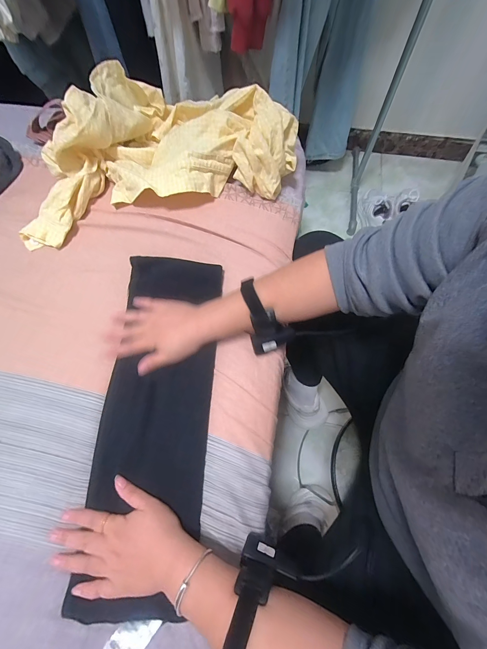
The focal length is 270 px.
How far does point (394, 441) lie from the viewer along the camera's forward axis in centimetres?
28.3

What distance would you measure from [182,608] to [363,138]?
1.634 meters

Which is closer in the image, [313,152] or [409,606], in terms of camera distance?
[409,606]

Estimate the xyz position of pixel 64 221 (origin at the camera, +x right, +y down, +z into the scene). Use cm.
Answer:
(-33.0, -18.9, 49.4)

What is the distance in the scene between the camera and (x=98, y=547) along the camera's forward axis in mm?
337

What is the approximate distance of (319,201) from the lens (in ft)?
3.870

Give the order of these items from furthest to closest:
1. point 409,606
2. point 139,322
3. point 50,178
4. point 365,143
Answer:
point 365,143, point 50,178, point 139,322, point 409,606

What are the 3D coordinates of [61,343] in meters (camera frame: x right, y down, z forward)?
(-0.294, 0.031, 0.435)

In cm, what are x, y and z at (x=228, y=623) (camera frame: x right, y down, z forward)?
(-1.5, 28.8, 25.9)

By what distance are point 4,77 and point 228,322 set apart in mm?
980

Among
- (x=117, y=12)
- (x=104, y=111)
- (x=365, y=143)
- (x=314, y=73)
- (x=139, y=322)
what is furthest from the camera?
(x=365, y=143)

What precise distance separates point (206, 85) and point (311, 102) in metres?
0.512

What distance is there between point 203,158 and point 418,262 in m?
0.414

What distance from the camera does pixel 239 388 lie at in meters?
0.419

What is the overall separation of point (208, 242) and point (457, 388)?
1.351ft

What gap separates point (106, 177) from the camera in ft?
1.795

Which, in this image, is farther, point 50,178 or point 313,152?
point 313,152

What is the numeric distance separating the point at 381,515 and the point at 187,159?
24.81 inches

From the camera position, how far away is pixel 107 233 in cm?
50.0

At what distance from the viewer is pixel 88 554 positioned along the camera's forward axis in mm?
336

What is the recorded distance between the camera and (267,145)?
469mm

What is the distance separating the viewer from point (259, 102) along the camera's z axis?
1.568ft

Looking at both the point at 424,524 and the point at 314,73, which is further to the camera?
the point at 314,73
